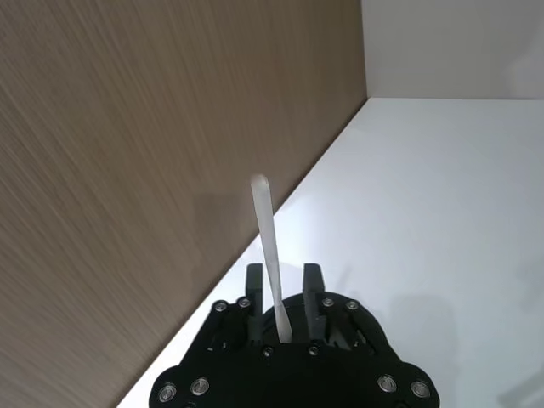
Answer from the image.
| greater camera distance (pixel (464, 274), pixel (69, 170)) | pixel (464, 274) |
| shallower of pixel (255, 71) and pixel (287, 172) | pixel (255, 71) |
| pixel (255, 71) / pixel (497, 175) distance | 34.2 cm |
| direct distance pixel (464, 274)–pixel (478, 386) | 11.3 cm |
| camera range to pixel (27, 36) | 20.1 cm |
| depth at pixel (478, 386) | 25.8 cm |
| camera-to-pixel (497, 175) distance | 43.9 cm |
